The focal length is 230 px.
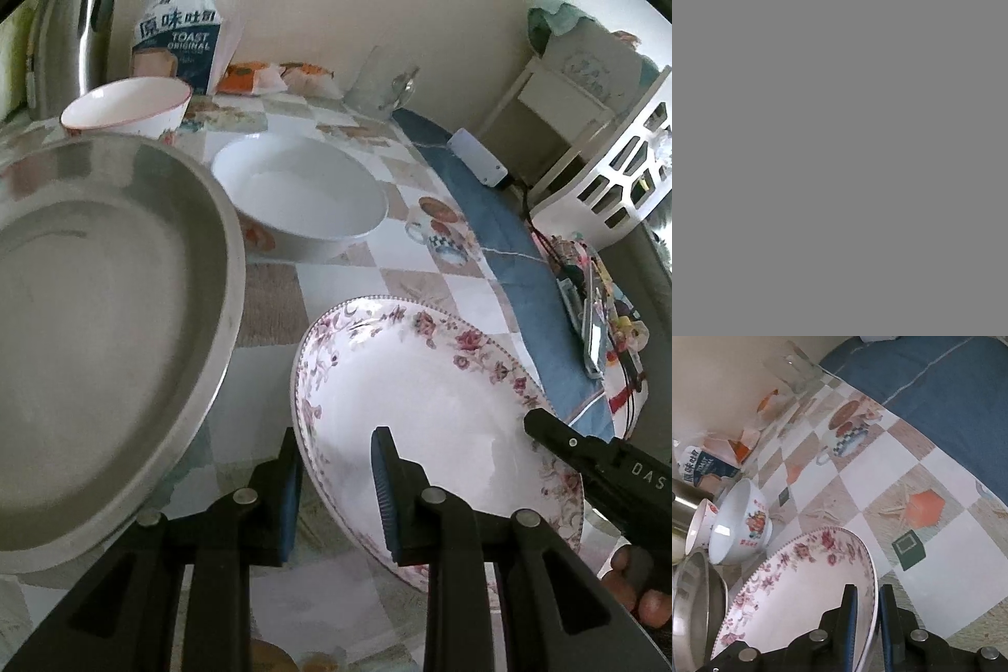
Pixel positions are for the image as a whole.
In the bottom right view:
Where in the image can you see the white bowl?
(741, 521)

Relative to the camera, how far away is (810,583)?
7.33 inches

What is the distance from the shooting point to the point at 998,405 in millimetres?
152

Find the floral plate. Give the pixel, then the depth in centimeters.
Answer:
(800,589), 19.0 centimeters

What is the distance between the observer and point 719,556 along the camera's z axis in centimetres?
27.0

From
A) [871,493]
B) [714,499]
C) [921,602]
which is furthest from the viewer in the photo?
[714,499]

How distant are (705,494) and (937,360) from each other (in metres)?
0.647

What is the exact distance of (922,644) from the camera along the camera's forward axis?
0.065m

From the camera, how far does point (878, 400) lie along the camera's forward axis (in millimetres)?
263

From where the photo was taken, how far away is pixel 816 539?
0.185m

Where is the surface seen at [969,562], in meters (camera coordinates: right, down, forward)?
(0.079, 0.035, 0.121)

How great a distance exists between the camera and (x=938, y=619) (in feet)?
0.388

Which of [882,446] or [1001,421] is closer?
[1001,421]

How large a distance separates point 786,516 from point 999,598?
0.240 metres

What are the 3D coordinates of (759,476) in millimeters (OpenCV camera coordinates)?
(-144, -52, 397)

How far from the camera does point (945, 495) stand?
153 mm

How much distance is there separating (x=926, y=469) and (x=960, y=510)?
4.8 cm

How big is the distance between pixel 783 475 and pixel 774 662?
289 mm

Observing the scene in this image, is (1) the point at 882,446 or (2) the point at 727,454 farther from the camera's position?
(2) the point at 727,454
